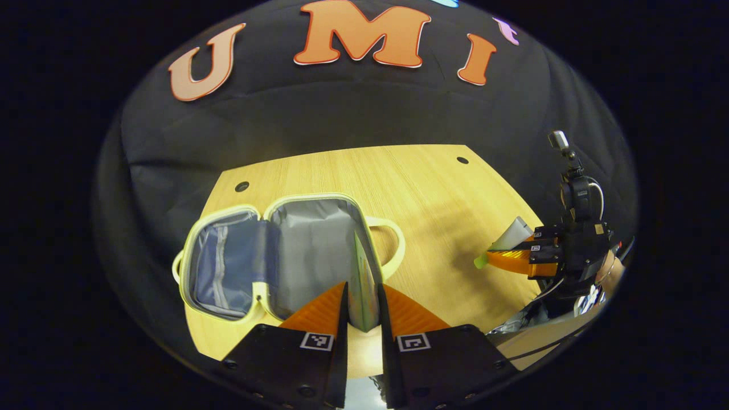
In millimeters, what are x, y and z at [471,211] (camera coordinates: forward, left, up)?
(490, -333, -11)

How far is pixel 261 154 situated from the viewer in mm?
550

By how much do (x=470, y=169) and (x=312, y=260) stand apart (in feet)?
2.269

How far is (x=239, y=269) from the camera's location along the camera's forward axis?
0.309 metres

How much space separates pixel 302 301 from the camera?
0.997 feet

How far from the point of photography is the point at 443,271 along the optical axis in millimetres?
363

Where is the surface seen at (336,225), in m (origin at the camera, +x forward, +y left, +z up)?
(0.443, 0.066, -0.049)

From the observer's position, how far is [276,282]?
314 millimetres

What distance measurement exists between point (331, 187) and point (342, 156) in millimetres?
187

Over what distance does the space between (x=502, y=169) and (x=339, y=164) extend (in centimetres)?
103.3

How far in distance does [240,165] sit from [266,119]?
245 mm

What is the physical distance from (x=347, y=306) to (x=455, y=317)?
32.4cm

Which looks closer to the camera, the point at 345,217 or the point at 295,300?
the point at 295,300

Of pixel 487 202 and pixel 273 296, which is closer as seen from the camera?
pixel 273 296

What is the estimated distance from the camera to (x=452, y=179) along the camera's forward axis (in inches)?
23.31

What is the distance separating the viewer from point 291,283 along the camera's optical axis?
33.0 centimetres

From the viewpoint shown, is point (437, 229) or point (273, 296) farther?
point (437, 229)

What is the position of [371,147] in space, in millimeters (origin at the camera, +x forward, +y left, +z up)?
(699, -30, 278)

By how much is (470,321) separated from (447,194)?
0.424 metres

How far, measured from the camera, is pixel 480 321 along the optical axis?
26.6cm

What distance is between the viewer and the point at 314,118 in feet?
1.625
